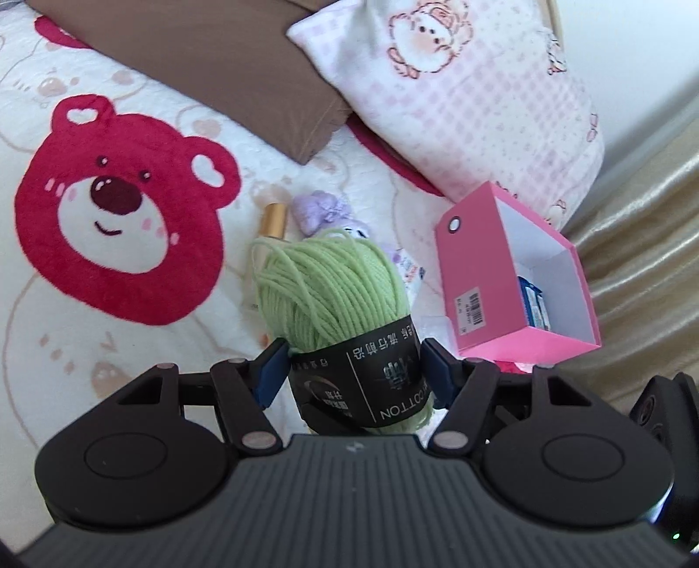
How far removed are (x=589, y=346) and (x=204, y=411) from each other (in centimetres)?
51.5

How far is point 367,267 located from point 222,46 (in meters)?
0.34

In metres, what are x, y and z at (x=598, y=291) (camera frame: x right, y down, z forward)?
(0.625, 0.054, 0.658)

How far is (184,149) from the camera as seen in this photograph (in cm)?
29.3

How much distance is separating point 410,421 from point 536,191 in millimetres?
557

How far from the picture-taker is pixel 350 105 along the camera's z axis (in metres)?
0.39

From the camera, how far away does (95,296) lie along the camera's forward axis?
193mm

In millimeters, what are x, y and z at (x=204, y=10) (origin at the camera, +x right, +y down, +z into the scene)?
(-174, -306, 262)

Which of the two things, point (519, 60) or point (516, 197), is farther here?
point (516, 197)

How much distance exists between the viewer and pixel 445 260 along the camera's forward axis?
0.43m

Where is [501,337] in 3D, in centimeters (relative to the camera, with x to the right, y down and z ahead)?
(16.1, 7.3, 32.3)

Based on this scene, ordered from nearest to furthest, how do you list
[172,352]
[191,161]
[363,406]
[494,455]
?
[494,455] < [363,406] < [172,352] < [191,161]

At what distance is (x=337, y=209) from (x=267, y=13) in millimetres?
257

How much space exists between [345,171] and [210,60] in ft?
0.74

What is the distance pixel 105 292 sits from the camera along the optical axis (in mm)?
199

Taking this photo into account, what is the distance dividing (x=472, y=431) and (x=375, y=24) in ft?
1.33

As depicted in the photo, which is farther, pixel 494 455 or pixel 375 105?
pixel 375 105

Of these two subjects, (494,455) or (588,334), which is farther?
(588,334)

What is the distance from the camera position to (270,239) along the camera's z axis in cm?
28.1

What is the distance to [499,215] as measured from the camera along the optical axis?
36.3 cm

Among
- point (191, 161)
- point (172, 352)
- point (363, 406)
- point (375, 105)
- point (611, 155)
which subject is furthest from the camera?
point (611, 155)

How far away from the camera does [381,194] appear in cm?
42.8

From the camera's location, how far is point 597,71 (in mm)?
522
